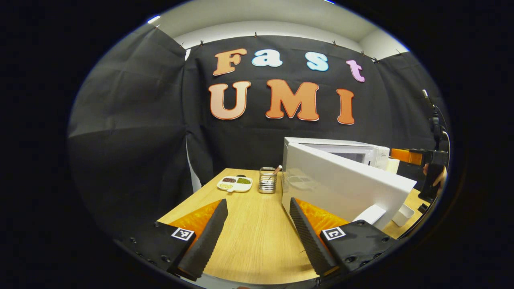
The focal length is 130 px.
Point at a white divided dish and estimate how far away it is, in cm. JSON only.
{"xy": [231, 187], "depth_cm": 53.4}
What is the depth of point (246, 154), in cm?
88.9
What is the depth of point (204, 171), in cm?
103.1
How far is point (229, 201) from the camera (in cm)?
43.3
